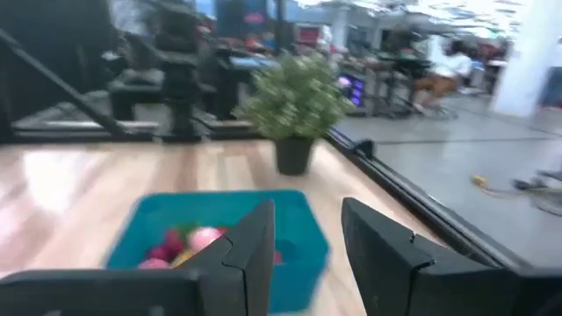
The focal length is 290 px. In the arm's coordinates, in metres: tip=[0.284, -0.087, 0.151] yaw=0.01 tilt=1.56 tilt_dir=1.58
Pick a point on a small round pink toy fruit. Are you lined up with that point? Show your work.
Small round pink toy fruit: at (204, 235)
Where the gripper would land, going straight down: below the image
Error right in the image ≈ -0.077 m
Error up in the image ≈ 0.152 m
Image right, in the arm's axes = (cos(yaw), sin(yaw)) = (cos(0.01), sin(0.01)) = (1.000, 0.010)
Image up, in the arm's axes = (-sin(yaw), cos(yaw)) = (-0.010, 1.000)
Move = error right × image right + error up × image up = -0.077 × (1.000, 0.010) + 0.152 × (-0.010, 1.000) = (-0.079, 0.151) m
New position = tip + move = (0.284, -0.087) + (-0.079, 0.151) = (0.205, 0.064) m
Length of the move = √((-0.079)² + 0.151²) = 0.170 m
Lined up (within 0.02 m)? 0.170 ≥ 0.02, so no
